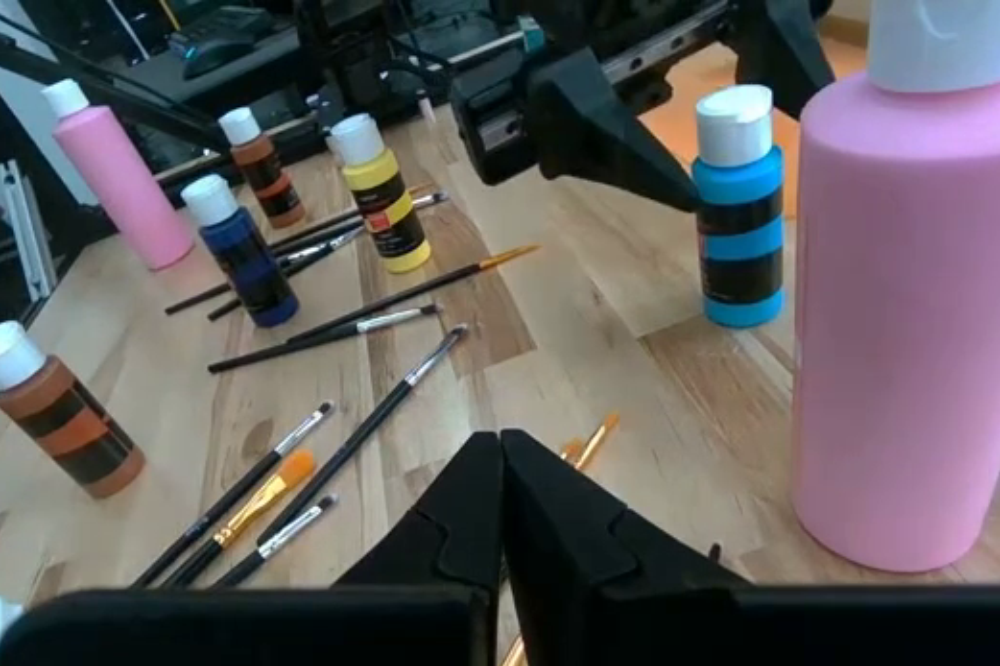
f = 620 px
lateral delta fingertips to the tall pink white-capped bottle near (924,173) Answer: Right: 7.8cm
Shift needed to aim at the yellow bottle near (373,173), excluding any forward motion? Answer: Left: 5.6cm and up: 2.1cm
teleop check: sideways distance from claw to the white cap near (2,354)? Answer: Left: 21.4cm
